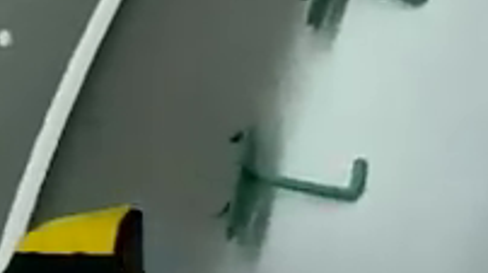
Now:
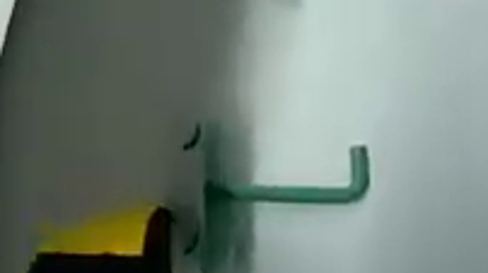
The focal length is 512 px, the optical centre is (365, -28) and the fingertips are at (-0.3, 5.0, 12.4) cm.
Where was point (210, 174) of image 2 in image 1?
[247, 162]
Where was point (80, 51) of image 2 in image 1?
[156, 62]
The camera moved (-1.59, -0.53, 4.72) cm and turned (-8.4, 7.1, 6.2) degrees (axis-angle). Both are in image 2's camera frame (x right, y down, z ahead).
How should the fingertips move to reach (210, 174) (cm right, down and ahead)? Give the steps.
Match in image 1: (247, 162)
Lens distortion: noticeable, but triangulation still works here
With the camera's turn undone = (247, 162) rotated by (8.4, -7.1, -6.2) degrees = (202, 100)
Disparity in y = 100 - 174 = -74 px
Pixels from centre = 100 - (-28) = 128 px
Depth = (focal length * move down - pixels from centre * move ahead) / disparity = (512 * (-0.53) - 128 * 4.72) / (-74) = (-271.36 - 604.16) / (-74) = -875.52 / (-74) = 11.8 cm
Right of the camera ≈ -3.9 cm
Down from the camera ≈ 5.1 cm
Offset = (right, down, depth) - fingertips = (-3.9, 5.1, 11.8) - (-0.3, 5.0, 12.4) = (-3.6, 0.1, -0.6) cm
Is that point where the fingertips would close? maybe
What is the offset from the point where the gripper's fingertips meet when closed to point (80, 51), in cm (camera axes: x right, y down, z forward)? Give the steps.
Match in image 1: (156, 62)
Lens distortion: noticeable, but triangulation still works here
With the camera's turn undone = (156, 62) rotated by (8.4, -7.1, -6.2) degrees = (90, 15)
Disparity in y = 15 - 51 = -36 px
Pixels from centre = 15 - (-28) = 43 px
Depth = (focal length * move down - pixels from centre * move ahead) / disparity = (512 * (-0.53) - 43 * 4.72) / (-36) = (-271.36 - 202.96) / (-36) = -474.32 / (-36) = 13.2 cm
Right of the camera ≈ -8.3 cm
Down from the camera ≈ 2.3 cm
Offset = (right, down, depth) - fingertips = (-8.3, 2.3, 13.2) - (-0.3, 5.0, 12.4) = (-8.0, -2.7, 0.8) cm
Is that point where the fingertips would close? no
